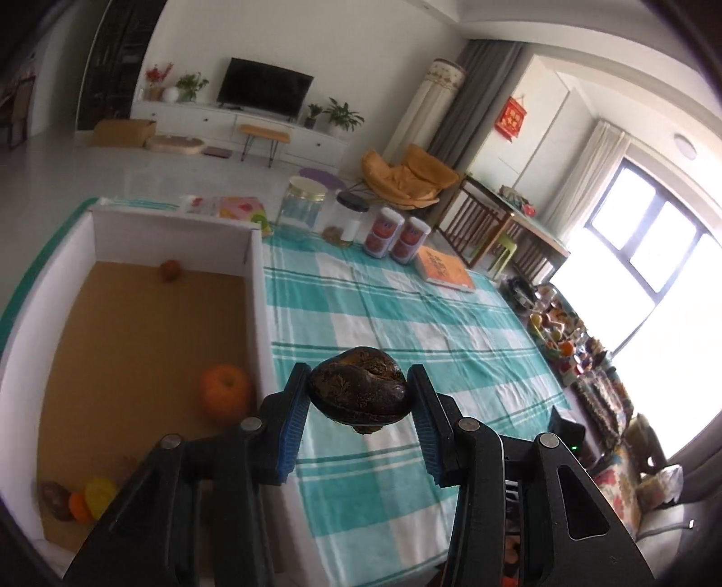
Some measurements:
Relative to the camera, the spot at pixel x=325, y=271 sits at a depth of 2 ft.
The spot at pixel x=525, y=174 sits 8 ft from the camera.
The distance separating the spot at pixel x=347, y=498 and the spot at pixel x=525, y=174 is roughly 11 ft.
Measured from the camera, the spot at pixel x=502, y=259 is 8 ft away.
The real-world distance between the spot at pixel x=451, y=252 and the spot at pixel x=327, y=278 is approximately 7 ft.
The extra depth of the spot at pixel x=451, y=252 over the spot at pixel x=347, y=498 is 7 ft.
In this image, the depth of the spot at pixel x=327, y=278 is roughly 2 ft.
